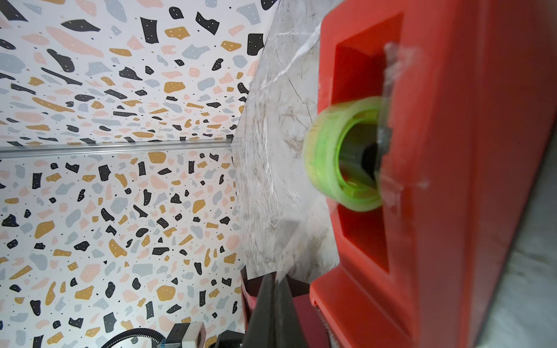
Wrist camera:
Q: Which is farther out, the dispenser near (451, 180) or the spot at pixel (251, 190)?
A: spot at pixel (251, 190)
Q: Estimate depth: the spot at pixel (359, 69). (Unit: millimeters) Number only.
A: 84
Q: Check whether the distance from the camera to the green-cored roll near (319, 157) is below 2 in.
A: no
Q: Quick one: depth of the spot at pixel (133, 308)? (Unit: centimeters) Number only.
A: 70.7
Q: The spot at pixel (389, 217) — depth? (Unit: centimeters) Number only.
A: 6.7
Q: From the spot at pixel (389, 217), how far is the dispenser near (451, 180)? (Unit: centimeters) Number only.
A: 2.0
